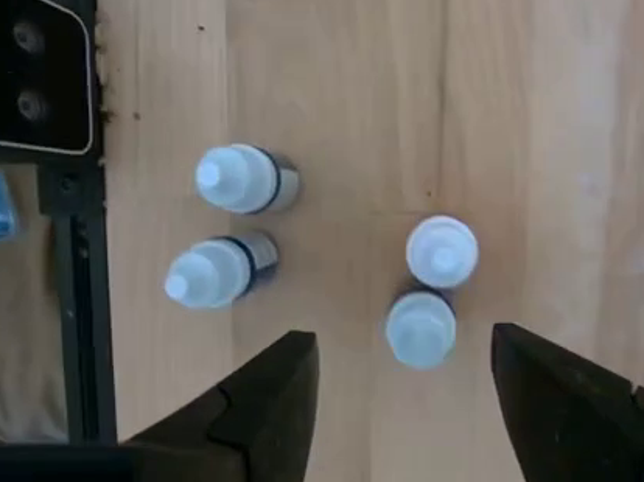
Operator: The white ribbed cap at [441, 251] is the target. How far do I shift sideways and vertically to align, in inches? Number only. Count left and down as positive.
Robot: -0.3, -0.7
Operator: Along the approach vector, what's the offset from the TCP to the white ribbed cap at [441, 251], in inches? Number only.
Robot: 0.4
